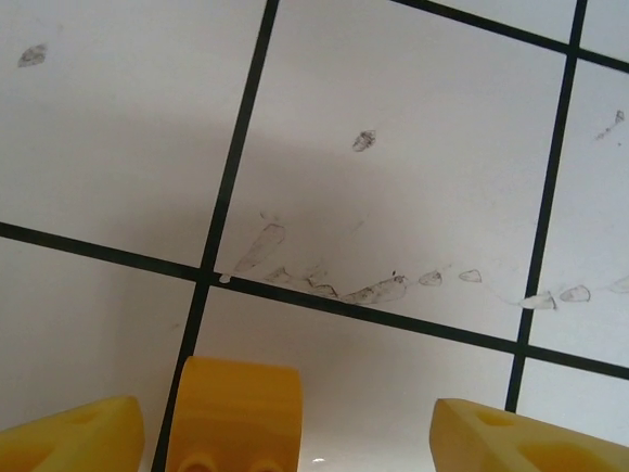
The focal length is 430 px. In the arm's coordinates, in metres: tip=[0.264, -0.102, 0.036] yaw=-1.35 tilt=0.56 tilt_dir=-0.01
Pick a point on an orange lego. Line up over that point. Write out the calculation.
Orange lego: at (232, 460)
Spot straight below the gripper: (277, 404)
Offset right in the picture: about -0.012 m
Offset up in the picture: about -0.012 m
Picture right, in the arm's axes = (cos(yaw), sin(yaw)) = (cos(-1.35), sin(-1.35)) = (0.219, -0.976)
Picture up, in the arm's axes = (-sin(yaw), cos(yaw)) = (0.976, 0.219)
Move = offset right * picture right + offset up * picture up = -0.012 * (0.219, -0.976) + (-0.012) * (0.976, 0.219) = (-0.014, 0.009) m
Target = tip + move = (0.264, -0.102) + (-0.014, 0.009) = (0.250, -0.093) m
Distance to move = sqrt((-0.014)^2 + 0.009^2) = 0.017 m
Already lined up (within 0.02 m)? 0.017 < 0.02, so yes
